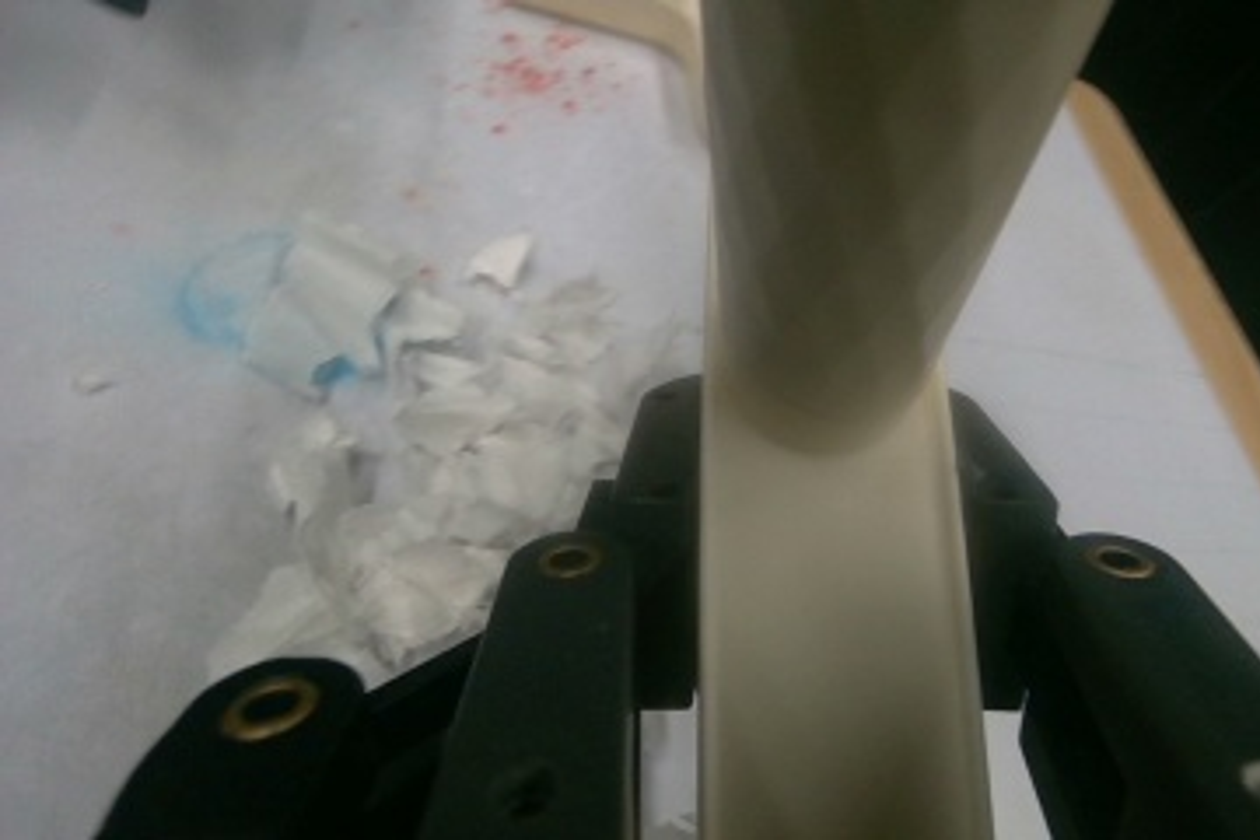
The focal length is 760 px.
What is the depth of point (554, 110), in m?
0.273
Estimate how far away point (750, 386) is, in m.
0.088
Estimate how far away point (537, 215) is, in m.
0.245
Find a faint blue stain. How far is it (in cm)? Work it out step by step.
Position in the image: (229, 281)
Opposite edges: (198, 265), (260, 296)
Apparent size = √((260 − 198)² + (296 − 265)²) = 69 px
Actual size ≈ 1.7 cm
Depth = focal length × actual size / apparent size = 760 × 1.7 / 69 = 18.7 cm
